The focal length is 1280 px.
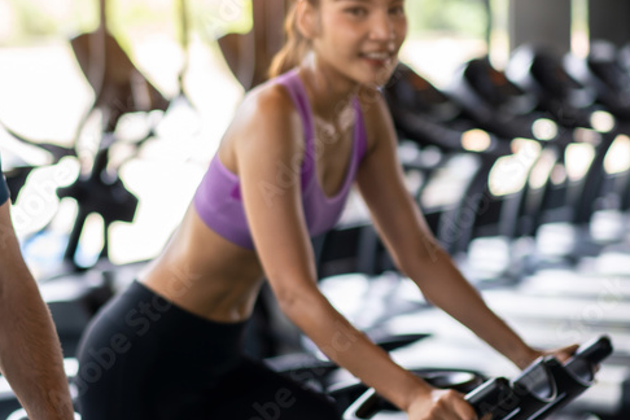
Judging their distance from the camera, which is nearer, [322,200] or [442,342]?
[322,200]

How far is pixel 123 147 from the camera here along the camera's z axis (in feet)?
14.3

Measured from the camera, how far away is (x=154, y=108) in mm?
4353

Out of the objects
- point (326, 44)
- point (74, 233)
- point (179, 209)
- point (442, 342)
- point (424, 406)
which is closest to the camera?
point (424, 406)

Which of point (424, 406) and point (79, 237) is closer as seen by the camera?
point (424, 406)

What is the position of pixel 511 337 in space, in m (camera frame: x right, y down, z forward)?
(0.35, 0.23, 2.32)

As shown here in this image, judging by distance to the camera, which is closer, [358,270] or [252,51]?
[252,51]

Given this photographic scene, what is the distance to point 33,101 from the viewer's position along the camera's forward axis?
284 inches

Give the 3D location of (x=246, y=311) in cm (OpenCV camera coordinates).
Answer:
(-12, 19, 235)

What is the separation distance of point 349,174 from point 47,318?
0.83 m

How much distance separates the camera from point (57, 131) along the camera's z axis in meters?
7.54

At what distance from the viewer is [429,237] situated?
2463mm

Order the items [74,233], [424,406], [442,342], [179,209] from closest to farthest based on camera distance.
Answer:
[424,406] → [74,233] → [442,342] → [179,209]

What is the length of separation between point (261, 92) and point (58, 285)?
77.1 inches

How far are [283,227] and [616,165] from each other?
8.72 m

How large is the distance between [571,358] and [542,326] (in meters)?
3.44

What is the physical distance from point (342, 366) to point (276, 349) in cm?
227

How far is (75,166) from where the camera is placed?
403 centimetres

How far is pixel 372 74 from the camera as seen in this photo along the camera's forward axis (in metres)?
2.24

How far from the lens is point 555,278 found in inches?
259

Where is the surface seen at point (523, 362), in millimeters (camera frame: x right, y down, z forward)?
(363, 267, 2306)

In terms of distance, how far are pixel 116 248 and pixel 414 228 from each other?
3586 mm

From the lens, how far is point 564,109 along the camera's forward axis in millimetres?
6822
